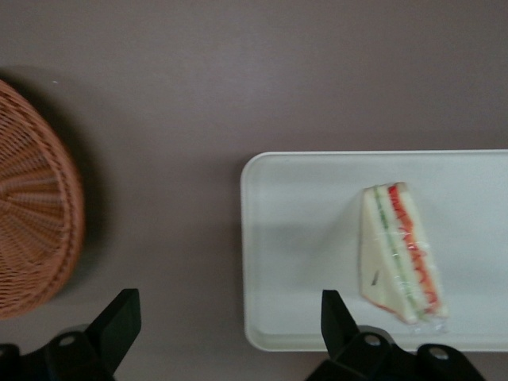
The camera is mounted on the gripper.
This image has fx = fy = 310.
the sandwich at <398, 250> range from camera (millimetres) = 310
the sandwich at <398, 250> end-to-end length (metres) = 0.15
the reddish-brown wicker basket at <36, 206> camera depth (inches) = 14
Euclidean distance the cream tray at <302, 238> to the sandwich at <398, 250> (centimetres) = 11
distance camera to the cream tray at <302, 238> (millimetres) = 378
